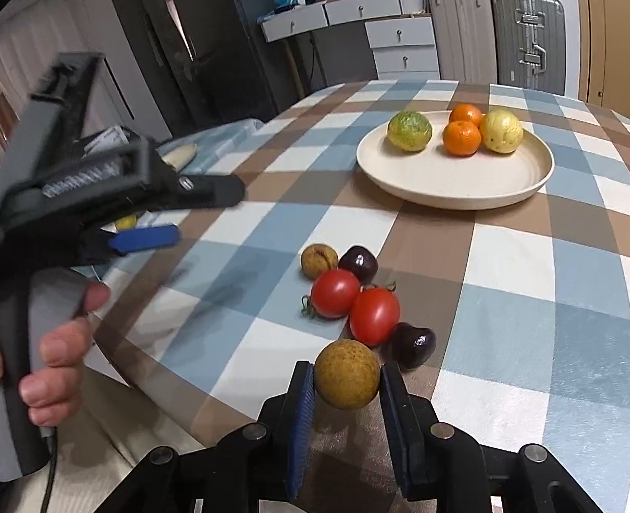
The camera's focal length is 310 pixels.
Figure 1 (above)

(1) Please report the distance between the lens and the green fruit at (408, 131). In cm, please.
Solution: Approximately 31 centimetres.
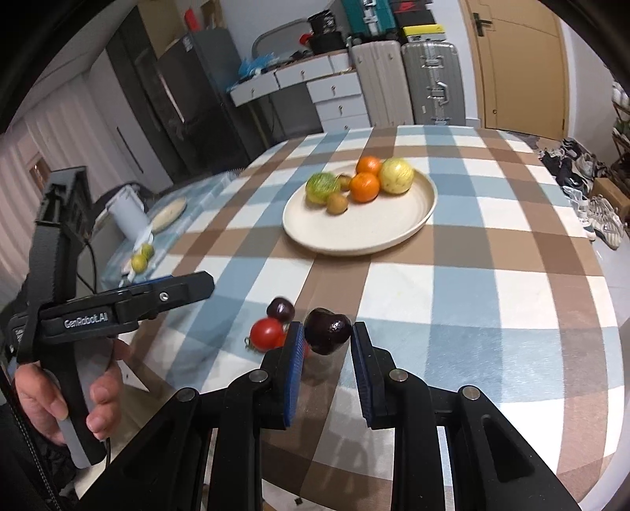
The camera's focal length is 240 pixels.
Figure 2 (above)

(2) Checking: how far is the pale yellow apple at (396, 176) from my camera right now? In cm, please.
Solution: Approximately 29 centimetres.
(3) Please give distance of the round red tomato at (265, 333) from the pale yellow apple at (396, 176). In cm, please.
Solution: Approximately 25 centimetres.
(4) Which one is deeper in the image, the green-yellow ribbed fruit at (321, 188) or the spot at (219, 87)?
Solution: The spot at (219, 87).
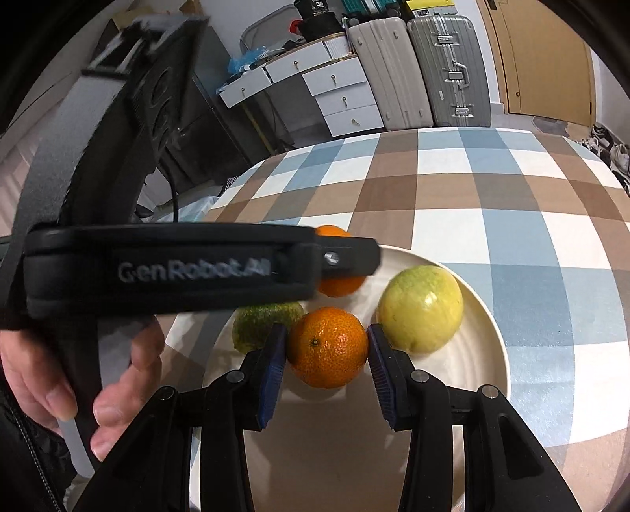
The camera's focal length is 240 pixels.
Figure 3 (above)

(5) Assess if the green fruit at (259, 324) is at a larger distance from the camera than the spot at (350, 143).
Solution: No.
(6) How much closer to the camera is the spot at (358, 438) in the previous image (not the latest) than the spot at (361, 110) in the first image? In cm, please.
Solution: 36 centimetres.
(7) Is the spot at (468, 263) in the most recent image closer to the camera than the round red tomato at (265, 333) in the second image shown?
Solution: Yes.
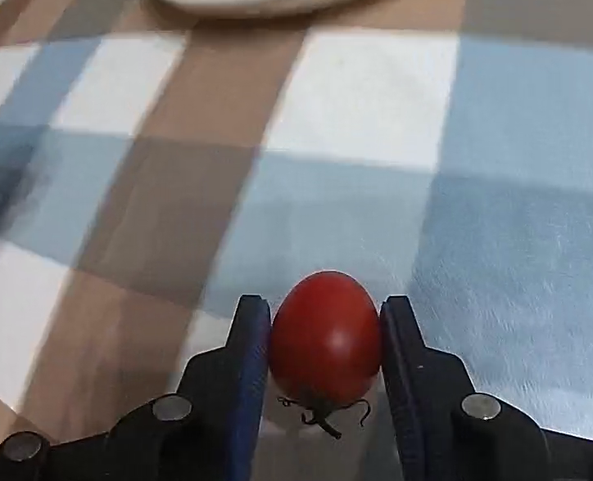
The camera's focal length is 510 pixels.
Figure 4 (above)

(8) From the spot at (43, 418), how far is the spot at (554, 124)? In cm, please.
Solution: Approximately 23 centimetres.
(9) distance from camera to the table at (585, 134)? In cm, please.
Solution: Approximately 16 centimetres.
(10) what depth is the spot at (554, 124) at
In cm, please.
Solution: Approximately 16 centimetres.
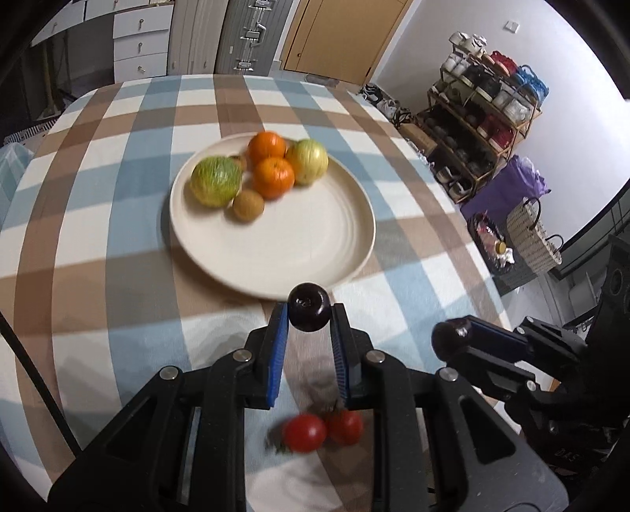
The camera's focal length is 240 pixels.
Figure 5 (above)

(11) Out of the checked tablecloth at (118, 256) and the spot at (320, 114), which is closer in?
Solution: The checked tablecloth at (118, 256).
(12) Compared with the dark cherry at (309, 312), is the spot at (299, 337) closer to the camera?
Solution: No.
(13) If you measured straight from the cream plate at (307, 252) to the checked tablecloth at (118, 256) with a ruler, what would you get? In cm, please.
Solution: Approximately 20 centimetres.
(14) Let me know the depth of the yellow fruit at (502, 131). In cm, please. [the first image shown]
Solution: Approximately 27 centimetres.
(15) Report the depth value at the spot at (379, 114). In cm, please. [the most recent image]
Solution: Approximately 56 centimetres.
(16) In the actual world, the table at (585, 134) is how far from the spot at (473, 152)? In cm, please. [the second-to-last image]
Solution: Approximately 4 centimetres.
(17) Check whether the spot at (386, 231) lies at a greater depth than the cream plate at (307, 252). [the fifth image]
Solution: Yes.
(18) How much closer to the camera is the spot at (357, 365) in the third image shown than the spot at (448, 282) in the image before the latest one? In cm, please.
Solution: 4 centimetres.
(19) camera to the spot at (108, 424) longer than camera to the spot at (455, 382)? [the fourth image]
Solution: Yes.
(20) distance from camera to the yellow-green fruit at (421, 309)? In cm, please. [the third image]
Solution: Approximately 12 centimetres.
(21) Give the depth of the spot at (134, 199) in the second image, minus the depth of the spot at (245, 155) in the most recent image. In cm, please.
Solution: 59 centimetres.
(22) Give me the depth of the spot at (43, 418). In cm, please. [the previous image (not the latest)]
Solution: Approximately 17 centimetres.
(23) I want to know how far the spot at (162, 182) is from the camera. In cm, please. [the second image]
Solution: Approximately 265 centimetres.
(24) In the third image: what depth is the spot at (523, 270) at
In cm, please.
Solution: Approximately 14 centimetres.
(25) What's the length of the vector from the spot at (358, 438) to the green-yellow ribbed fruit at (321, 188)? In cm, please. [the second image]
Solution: Approximately 30 centimetres.
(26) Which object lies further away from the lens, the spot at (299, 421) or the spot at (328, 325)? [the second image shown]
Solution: The spot at (299, 421).
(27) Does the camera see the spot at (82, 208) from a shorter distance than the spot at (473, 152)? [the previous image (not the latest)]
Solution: No.
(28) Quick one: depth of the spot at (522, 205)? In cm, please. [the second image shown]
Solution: Approximately 25 centimetres.
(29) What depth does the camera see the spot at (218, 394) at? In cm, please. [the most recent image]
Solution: Approximately 6 centimetres.
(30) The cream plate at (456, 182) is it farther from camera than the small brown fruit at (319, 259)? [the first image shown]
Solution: Yes.
